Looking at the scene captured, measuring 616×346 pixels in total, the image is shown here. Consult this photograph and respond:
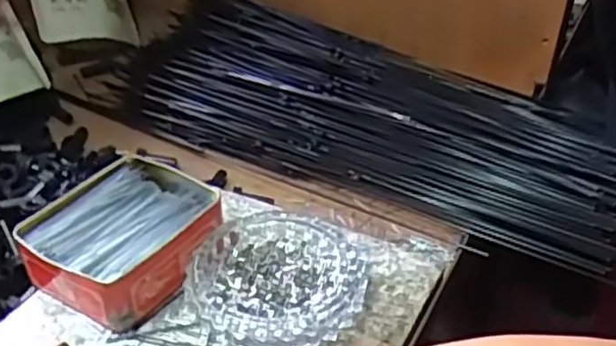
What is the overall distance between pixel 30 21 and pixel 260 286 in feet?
1.558

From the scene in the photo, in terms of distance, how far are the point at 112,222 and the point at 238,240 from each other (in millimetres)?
93

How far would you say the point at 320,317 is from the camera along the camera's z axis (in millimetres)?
465

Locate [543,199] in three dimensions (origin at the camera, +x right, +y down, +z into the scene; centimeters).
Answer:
(20.6, 2.3, 59.6)

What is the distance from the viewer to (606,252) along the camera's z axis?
55.1cm

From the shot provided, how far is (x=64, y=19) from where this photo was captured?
83.0 cm

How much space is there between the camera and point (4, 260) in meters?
0.533

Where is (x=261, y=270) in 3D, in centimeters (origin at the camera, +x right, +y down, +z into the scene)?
(-3.5, 7.4, 52.4)

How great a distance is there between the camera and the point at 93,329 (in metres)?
0.494

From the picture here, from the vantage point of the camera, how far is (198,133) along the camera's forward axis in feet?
2.383

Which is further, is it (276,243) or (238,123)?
(238,123)

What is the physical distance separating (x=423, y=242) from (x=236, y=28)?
39.1 centimetres

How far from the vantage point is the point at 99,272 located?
0.488 m

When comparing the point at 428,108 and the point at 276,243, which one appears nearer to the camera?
the point at 276,243

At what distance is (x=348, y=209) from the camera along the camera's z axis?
631mm

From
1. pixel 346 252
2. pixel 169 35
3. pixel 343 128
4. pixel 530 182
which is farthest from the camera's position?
pixel 169 35

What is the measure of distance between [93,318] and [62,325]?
0.022m

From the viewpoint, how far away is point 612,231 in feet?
1.855

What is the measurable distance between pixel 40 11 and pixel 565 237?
2.021ft

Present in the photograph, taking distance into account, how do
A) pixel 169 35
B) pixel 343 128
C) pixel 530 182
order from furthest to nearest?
pixel 169 35
pixel 343 128
pixel 530 182

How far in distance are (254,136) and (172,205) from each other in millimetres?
164

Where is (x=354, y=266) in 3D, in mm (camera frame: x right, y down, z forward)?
(35, 69, 507)
